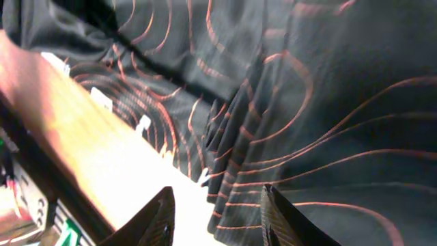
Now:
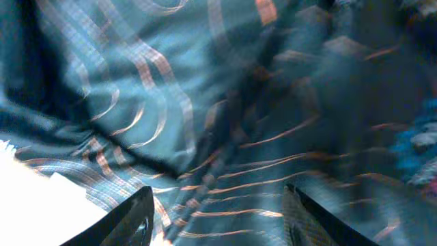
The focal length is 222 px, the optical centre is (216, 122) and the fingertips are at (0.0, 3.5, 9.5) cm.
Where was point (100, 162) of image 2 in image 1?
[119, 68]
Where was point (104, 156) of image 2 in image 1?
[121, 62]
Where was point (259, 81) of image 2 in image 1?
out of view
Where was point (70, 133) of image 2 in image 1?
[98, 41]
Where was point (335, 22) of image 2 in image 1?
out of view
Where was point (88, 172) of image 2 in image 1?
[113, 84]
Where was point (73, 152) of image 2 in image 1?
[100, 58]
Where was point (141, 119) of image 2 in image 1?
[152, 25]
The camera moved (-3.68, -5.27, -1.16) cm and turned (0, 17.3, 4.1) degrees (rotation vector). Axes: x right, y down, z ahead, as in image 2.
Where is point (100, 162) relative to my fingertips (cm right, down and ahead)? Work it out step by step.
Same point in image 1: (119, 68)
Lens distortion: small
Without the rotation = (119, 68) rotated by (0, -17.3, -4.1) degrees = (19, 68)
Disparity in y = 68 − 162 = -94 px
Pixels from centre = 68 − 122 = -54 px
Depth = (focal length × move down − pixels from centre × move ahead) / disparity = (222 × (-5.27) − (-54) × (-1.16)) / (-94) = (-1169.94 − 62.64) / (-94) = -1232.58 / (-94) = 13.1 cm
Right of the camera = (x − centre x) × depth / focal length = (100 − 216) × 13.1 / 222 = -6.8 cm
Down from the camera = (y − centre y) × depth / focal length = (162 − 122) × 13.1 / 222 = 2.4 cm
Offset = (right, down, depth) − fingertips = (-6.8, 2.4, 13.1) − (0.0, 3.5, 9.5) = (-6.8, -1.1, 3.6) cm
Between the fingers? no
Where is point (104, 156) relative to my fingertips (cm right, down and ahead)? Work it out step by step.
Same point in image 1: (121, 62)
Lens distortion: small
Without the rotation = (121, 62) rotated by (0, -17.3, -4.1) degrees = (21, 60)
Disparity in y = 60 − 156 = -96 px
Pixels from centre = 60 − 122 = -62 px
Depth = (focal length × move down − pixels from centre × move ahead) / disparity = (222 × (-5.27) − (-62) × (-1.16)) / (-96) = (-1169.94 − 71.92) / (-96) = -1241.86 / (-96) = 12.9 cm
Right of the camera = (x − centre x) × depth / focal length = (104 − 216) × 12.9 / 222 = -6.5 cm
Down from the camera = (y − centre y) × depth / focal length = (156 − 122) × 12.9 / 222 = 2.0 cm
Offset = (right, down, depth) − fingertips = (-6.5, 2.0, 12.9) − (0.0, 3.5, 9.5) = (-6.5, -1.5, 3.4) cm
Between the fingers? no
